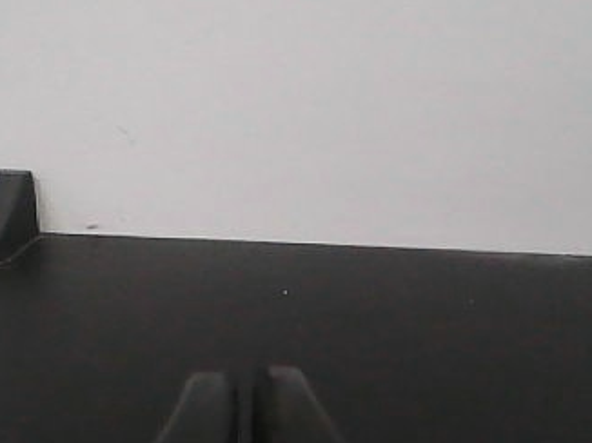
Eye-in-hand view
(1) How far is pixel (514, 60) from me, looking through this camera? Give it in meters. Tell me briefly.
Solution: 0.827 meters, roughly.
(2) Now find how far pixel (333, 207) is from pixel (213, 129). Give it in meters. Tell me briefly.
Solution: 0.142 meters or so.
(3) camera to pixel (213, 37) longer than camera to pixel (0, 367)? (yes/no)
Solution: yes
